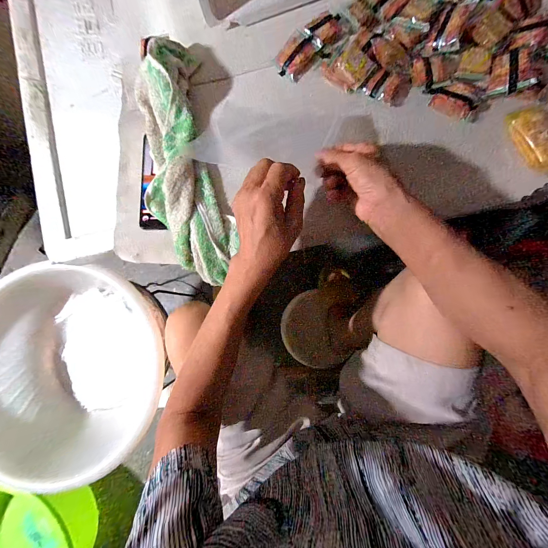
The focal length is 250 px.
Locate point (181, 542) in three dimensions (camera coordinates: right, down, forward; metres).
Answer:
(-0.071, 0.207, 0.191)

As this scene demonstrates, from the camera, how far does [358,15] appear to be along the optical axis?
0.38 metres

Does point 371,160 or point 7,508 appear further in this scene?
point 7,508

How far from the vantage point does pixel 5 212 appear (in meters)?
0.90

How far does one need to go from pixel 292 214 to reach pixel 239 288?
10.1 centimetres

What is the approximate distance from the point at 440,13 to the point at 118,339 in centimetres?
83.0

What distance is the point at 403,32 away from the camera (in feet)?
1.19

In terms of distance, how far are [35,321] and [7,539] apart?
98.0 centimetres

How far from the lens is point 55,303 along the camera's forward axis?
1.826 ft

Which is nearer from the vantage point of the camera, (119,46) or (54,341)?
(119,46)

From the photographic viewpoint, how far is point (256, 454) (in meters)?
0.38

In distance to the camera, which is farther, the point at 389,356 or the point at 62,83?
the point at 62,83

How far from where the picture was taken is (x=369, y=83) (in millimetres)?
359

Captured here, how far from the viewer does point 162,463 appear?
241mm

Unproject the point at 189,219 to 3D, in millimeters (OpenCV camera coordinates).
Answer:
(-121, -78, 357)

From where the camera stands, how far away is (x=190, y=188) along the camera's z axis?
0.36 metres

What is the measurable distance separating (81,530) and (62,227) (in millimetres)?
846

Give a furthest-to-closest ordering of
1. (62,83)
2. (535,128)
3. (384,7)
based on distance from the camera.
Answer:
(62,83)
(384,7)
(535,128)

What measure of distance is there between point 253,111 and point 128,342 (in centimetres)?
56.5

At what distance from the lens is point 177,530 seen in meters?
0.20

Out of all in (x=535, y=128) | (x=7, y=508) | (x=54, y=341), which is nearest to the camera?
(x=535, y=128)

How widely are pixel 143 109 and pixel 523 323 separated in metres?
0.57

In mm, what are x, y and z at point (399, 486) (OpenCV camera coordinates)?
(113, 193, 224)
